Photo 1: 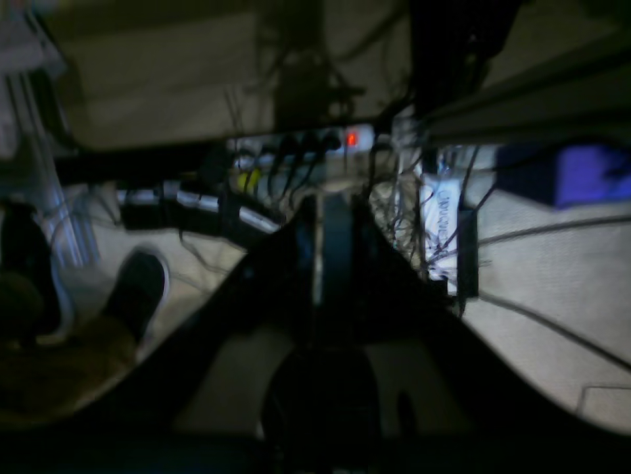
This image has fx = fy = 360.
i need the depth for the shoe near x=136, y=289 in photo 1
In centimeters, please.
74.7 cm
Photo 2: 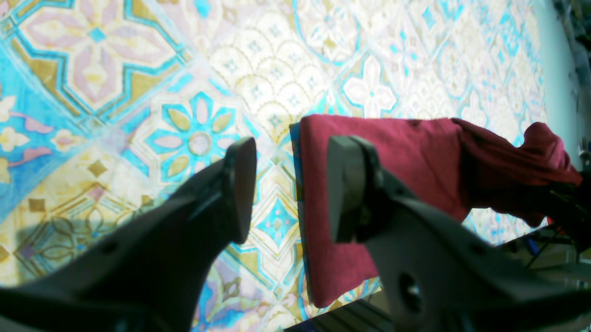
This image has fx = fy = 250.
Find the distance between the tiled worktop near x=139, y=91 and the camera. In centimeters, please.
16.4 cm
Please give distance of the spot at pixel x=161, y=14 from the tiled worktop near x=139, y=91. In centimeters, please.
5.9 cm
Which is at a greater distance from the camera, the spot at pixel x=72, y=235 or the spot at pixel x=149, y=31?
the spot at pixel x=149, y=31
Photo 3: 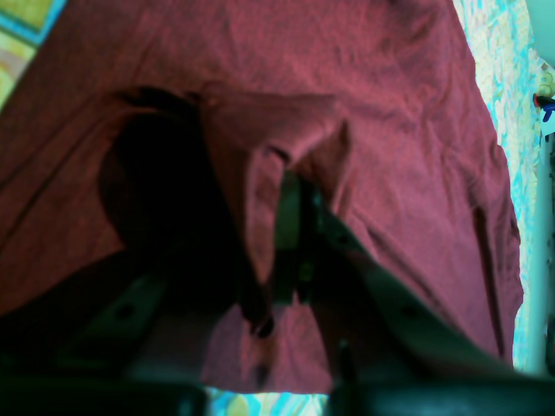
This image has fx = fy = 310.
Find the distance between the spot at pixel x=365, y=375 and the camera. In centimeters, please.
6.8 cm
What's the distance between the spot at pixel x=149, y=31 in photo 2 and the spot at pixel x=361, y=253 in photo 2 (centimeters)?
24.6 cm
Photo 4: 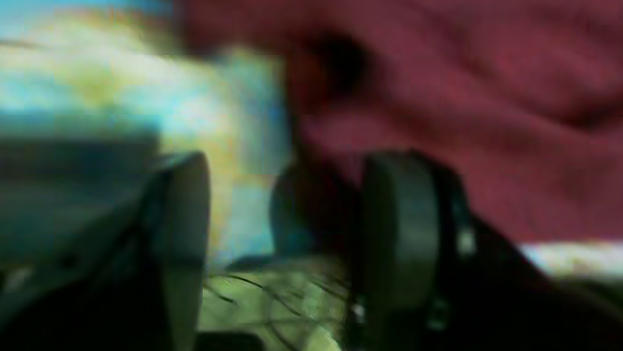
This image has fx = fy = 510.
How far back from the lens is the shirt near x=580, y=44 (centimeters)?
14.2 cm
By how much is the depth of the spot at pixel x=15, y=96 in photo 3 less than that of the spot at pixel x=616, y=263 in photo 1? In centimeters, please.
60.0 cm
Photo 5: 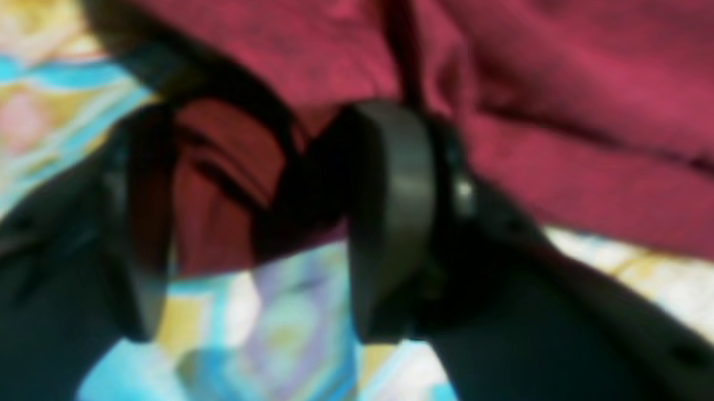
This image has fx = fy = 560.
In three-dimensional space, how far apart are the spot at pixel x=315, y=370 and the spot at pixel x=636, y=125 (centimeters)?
8.6 cm
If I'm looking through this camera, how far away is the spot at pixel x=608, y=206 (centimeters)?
13.1 cm
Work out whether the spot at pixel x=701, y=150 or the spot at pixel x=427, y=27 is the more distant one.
the spot at pixel x=701, y=150
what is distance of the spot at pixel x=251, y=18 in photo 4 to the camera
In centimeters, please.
12.3 cm
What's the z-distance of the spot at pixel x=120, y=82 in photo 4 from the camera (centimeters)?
12.0 cm
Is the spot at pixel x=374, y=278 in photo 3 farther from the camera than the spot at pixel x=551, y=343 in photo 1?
no
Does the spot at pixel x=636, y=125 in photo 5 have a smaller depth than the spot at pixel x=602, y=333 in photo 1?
yes
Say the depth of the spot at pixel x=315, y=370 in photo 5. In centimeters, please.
11.7 cm
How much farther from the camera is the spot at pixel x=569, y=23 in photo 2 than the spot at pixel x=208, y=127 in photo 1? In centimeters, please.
14.2 cm
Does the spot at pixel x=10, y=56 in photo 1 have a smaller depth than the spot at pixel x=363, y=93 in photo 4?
no
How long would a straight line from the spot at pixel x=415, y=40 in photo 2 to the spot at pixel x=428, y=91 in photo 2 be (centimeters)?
7.1 cm
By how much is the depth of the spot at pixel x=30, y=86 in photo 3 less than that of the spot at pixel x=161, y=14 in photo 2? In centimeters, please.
9.5 cm
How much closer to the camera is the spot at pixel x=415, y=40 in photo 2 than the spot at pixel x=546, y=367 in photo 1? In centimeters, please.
40.2 cm
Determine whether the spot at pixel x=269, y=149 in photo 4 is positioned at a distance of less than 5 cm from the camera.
no
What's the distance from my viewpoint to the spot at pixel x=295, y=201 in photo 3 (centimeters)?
9.9 cm
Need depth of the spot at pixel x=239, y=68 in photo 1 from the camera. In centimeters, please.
69.6 cm
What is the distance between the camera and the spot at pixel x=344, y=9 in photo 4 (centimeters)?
12.6 cm
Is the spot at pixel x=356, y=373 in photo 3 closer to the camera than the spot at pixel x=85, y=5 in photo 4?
yes
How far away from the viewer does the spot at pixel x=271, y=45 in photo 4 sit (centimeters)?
12.5 cm
